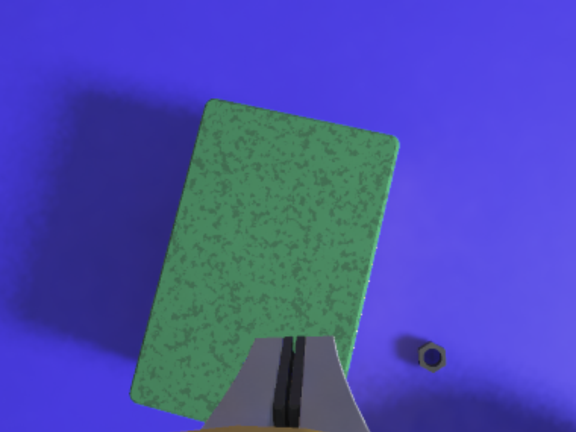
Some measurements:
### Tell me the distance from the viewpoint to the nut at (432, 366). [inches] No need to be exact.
7 in

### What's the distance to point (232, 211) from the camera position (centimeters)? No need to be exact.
16 cm

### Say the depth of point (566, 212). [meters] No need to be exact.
0.17 m

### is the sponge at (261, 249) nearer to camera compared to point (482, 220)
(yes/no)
yes

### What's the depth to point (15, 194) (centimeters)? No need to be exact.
21 cm

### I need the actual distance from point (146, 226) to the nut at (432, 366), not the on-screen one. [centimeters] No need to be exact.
12 cm

